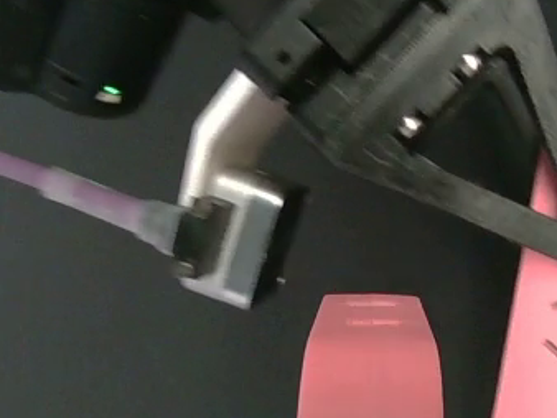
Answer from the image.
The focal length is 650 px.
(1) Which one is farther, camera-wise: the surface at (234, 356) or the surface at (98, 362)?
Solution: the surface at (98, 362)
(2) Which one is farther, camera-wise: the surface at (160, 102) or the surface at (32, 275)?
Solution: the surface at (32, 275)
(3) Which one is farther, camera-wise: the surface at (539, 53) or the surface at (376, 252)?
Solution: the surface at (376, 252)
